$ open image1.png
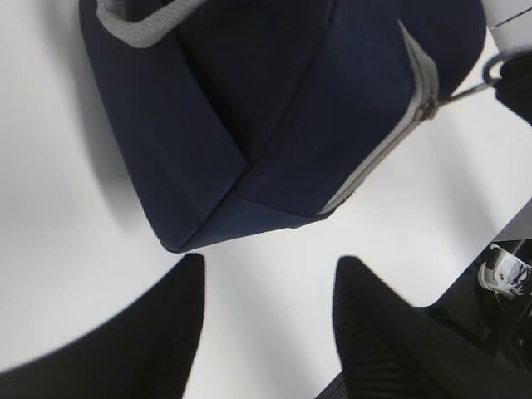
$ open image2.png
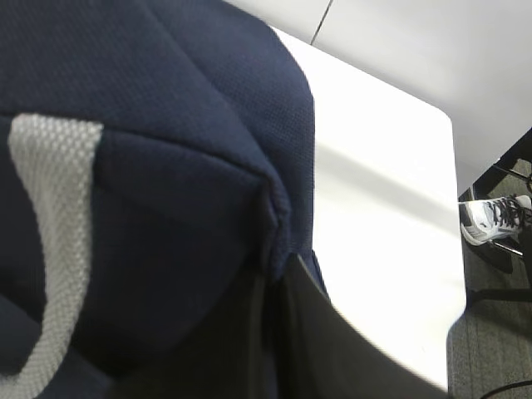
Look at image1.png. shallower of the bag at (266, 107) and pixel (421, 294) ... bag at (266, 107)
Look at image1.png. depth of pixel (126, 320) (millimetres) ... 79
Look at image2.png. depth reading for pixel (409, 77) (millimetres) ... 706
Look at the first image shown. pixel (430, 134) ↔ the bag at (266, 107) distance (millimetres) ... 430
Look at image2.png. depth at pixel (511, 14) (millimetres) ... 599
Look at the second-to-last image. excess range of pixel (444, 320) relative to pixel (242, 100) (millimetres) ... 1219
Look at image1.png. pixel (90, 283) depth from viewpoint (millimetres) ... 307
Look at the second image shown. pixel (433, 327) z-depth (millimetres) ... 371
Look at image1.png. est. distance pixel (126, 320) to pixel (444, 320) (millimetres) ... 1526
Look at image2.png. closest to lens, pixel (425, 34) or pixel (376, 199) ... pixel (376, 199)
